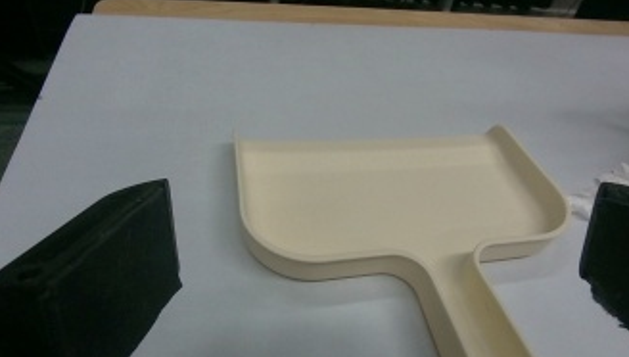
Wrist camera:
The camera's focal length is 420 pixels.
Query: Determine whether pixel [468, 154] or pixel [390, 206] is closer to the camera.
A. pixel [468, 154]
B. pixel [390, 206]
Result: B. pixel [390, 206]
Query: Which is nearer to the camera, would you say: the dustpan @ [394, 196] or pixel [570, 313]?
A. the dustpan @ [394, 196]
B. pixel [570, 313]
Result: B. pixel [570, 313]
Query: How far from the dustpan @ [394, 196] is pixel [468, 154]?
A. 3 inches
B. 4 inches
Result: A. 3 inches
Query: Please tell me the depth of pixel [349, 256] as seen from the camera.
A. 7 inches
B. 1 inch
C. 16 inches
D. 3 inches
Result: A. 7 inches
